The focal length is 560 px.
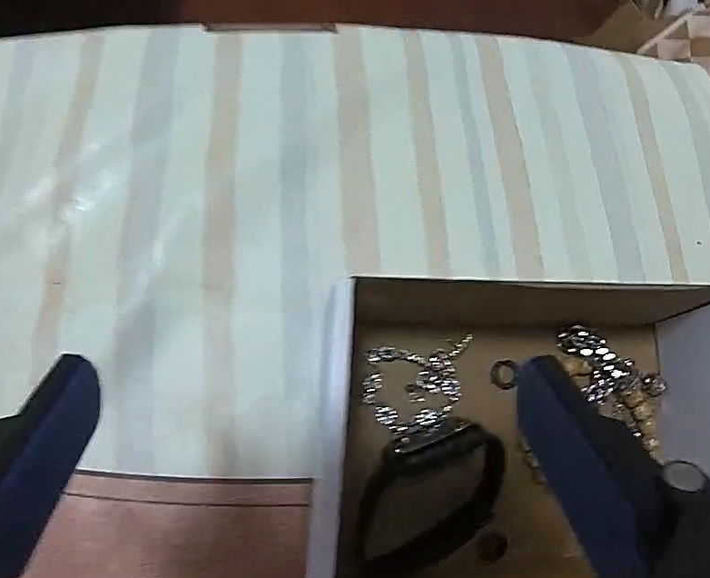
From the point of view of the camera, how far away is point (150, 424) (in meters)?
0.226

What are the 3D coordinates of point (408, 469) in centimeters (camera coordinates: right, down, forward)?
(2.1, 7.0, 20.8)

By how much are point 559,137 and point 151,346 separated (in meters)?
0.235

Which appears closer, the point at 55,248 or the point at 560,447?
the point at 560,447

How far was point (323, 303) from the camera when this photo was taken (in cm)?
24.9

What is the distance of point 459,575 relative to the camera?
0.225 m

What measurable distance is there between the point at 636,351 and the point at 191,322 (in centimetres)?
21.7

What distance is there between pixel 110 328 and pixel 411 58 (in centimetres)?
20.9

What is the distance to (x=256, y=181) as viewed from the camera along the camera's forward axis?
25.8 cm

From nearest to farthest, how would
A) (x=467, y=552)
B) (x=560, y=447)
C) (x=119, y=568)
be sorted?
(x=560, y=447) < (x=119, y=568) < (x=467, y=552)

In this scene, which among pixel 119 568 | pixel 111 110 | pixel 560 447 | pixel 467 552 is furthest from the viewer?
pixel 111 110

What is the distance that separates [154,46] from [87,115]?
5.4 centimetres

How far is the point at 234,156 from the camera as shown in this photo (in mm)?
259

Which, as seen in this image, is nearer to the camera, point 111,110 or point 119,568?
point 119,568

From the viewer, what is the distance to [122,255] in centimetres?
24.1

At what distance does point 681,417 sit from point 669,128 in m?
0.173

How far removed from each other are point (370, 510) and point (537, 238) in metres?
0.151

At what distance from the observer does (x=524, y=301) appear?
0.210 metres

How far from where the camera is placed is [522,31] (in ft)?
2.873

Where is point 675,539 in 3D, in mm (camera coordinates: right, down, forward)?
(43, 35, 61)

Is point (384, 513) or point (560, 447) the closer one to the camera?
point (560, 447)

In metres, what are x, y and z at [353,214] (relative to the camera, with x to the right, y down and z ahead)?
(-0.001, -0.035, 0.260)

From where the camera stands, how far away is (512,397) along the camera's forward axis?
247mm
